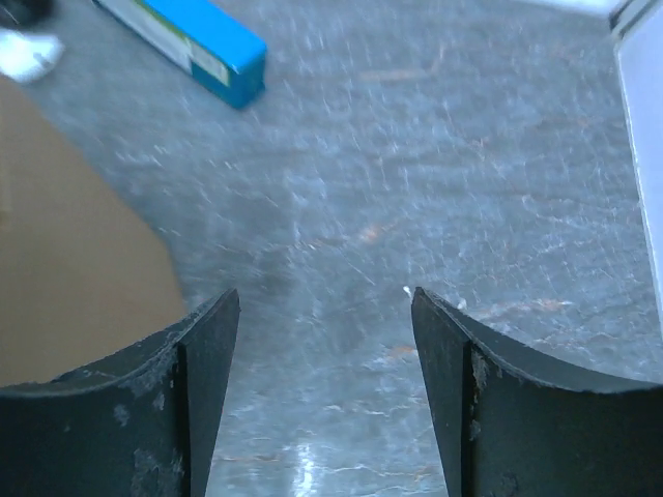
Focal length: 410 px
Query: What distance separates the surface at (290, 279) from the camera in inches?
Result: about 12.7 in
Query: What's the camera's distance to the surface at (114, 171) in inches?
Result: about 13.1 in
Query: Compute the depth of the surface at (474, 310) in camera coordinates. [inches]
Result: about 13.2 in
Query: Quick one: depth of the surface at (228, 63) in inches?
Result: about 12.8 in
